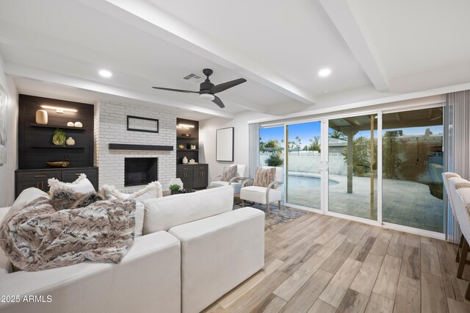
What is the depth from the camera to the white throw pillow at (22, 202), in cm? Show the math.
Edge pixels: (0, 222), (47, 193)
Real span parallel to the image plane: about 44.7 cm
Apparent span = sqrt((47 - 0)^2 + (222 - 193)^2) = 55 px
Focal length: about 190 px
Depth = focal length * real span / apparent span = 190 * 44.7 / 55 = 154.4 cm
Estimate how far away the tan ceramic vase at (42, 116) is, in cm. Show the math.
Edge pixels: (41, 109), (41, 124)
Real span parallel to the image plane: about 31.4 cm
Apparent span = 124 - 109 = 15 px
Depth = focal length * real span / apparent span = 190 * 31.4 / 15 = 397.7 cm
